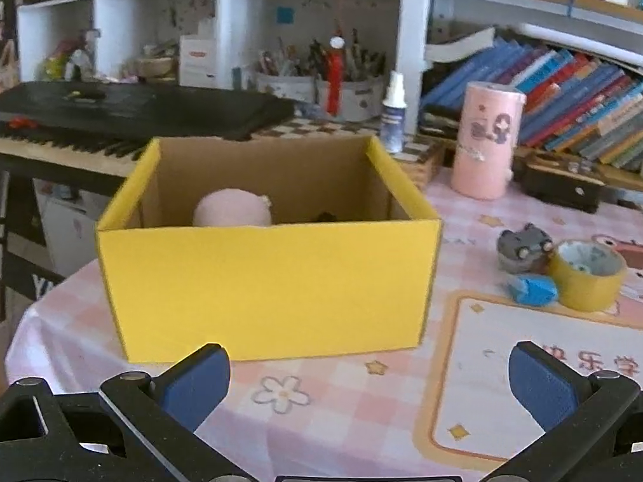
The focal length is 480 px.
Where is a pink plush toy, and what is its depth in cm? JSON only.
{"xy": [234, 209], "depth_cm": 43.0}
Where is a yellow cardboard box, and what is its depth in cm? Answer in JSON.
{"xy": [267, 286], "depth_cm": 32.0}
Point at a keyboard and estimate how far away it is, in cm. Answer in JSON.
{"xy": [115, 120], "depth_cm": 80.2}
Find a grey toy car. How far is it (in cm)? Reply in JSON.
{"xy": [523, 244], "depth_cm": 48.1}
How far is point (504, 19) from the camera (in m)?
0.891
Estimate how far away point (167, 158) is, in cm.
46.7
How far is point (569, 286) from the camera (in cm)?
44.8
